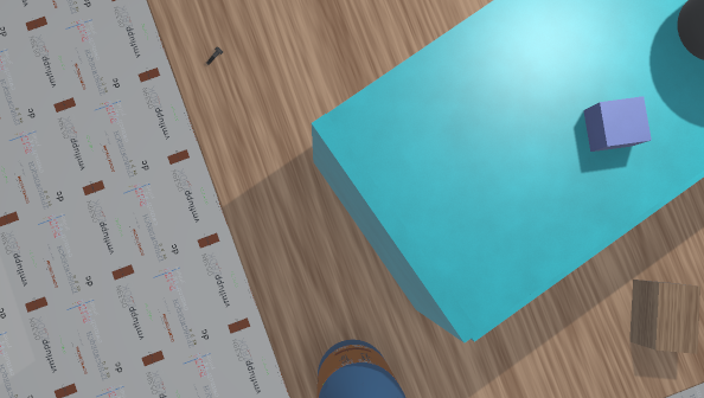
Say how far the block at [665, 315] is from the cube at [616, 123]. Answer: 314 millimeters
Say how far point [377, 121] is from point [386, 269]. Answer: 290 millimeters
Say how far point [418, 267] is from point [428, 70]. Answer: 146 millimeters
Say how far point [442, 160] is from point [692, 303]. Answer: 370 millimeters
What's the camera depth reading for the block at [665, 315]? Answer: 747 millimeters
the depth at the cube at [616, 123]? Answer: 516 millimeters
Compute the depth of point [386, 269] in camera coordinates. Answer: 798 millimeters
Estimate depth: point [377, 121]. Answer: 541 millimeters
